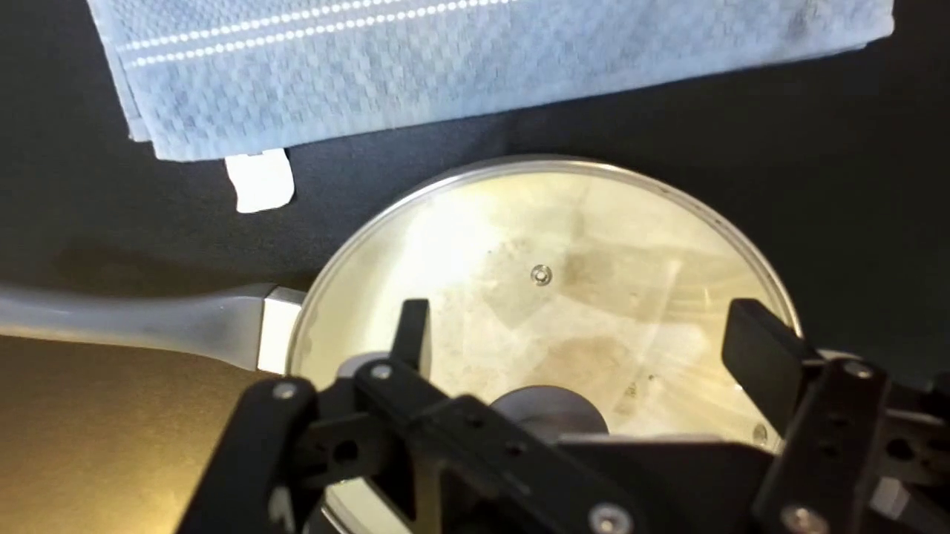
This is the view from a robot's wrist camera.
A gripper closing on the white tag needs an opening of about 0.04m.
Taking depth into account, the towel @ x=482, y=75 and the white tag @ x=262, y=179 are 0.14m apart.
From the viewpoint of this photo, the knob is 0.25m away.
In the real scene, the lid @ x=549, y=223 and the knob @ x=551, y=406 are separated by 0.12m, point to point.
